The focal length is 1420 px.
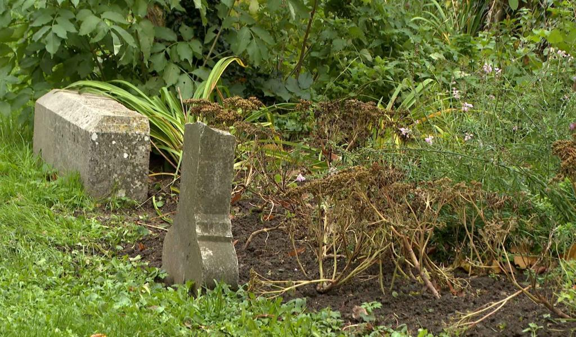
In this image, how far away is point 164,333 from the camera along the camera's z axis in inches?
252

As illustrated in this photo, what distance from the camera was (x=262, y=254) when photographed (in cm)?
844

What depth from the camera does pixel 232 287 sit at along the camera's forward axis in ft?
23.7

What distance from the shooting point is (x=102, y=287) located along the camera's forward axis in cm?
738

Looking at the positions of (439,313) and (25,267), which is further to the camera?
(25,267)

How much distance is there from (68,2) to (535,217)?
5146 mm

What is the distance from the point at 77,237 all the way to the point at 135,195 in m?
1.53

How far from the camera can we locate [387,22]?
571 inches

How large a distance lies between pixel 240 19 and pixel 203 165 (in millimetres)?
5207

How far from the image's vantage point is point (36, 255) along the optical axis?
26.6ft

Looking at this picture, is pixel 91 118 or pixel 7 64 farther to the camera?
pixel 7 64

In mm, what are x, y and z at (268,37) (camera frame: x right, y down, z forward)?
(-171, -1120, 12187)

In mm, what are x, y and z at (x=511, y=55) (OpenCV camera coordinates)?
(2077, -1048, 13227)

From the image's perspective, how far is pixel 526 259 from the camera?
7418 millimetres

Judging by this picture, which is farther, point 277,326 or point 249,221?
point 249,221

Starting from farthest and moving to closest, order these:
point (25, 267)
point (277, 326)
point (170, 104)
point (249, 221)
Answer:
1. point (170, 104)
2. point (249, 221)
3. point (25, 267)
4. point (277, 326)

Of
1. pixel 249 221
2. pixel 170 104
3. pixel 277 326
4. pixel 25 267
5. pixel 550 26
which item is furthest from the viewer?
pixel 550 26

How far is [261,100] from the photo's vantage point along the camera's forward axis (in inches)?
528

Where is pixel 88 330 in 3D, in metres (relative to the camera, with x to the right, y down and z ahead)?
(-0.89, 0.72, 6.35)

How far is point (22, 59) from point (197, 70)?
1.48m

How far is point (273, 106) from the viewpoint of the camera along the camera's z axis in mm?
12516

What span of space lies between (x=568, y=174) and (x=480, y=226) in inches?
87.4

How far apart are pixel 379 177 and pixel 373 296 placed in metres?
0.62
